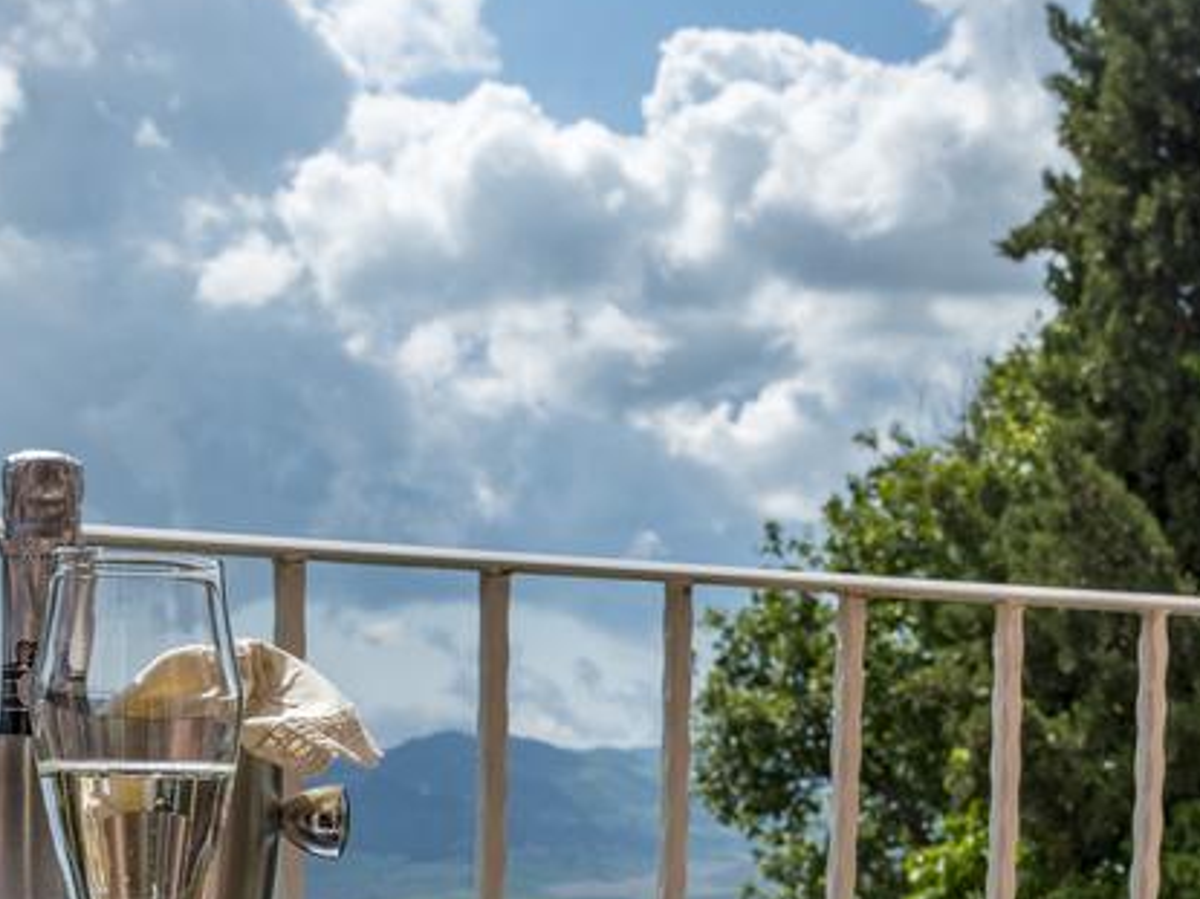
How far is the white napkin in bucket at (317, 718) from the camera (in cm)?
122.5
